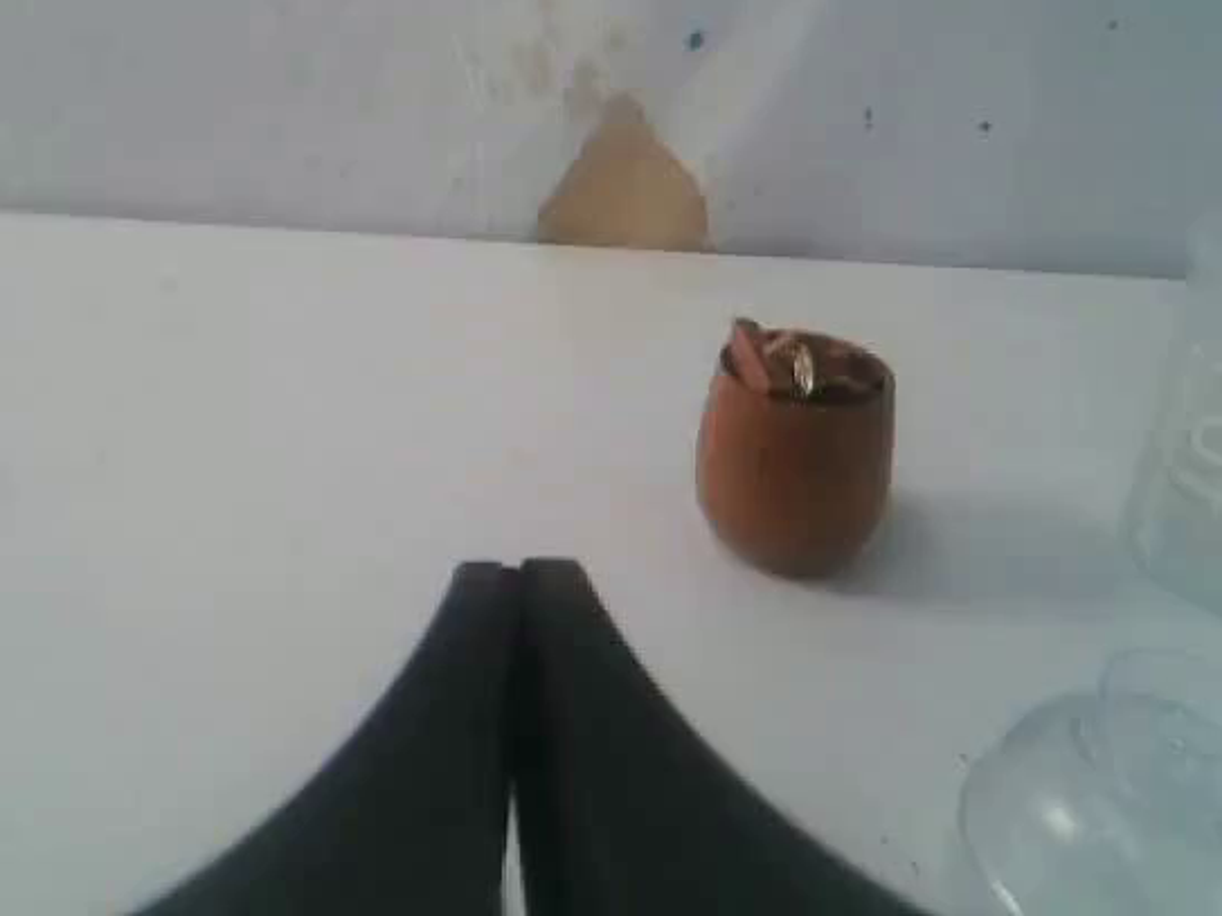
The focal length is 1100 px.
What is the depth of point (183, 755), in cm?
35.3
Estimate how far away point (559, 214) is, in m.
0.740
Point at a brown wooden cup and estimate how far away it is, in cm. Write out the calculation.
Position in the image: (795, 476)
Edge pixels: (698, 449), (889, 459)
Size in the image = √((889 − 698)² + (459 − 449)²) = 191 px
True size ≈ 7.2 cm
Depth = focal length × true size ÷ size in the image = 1100 × 7.2 ÷ 191 = 41.5 cm
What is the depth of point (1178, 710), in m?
0.351
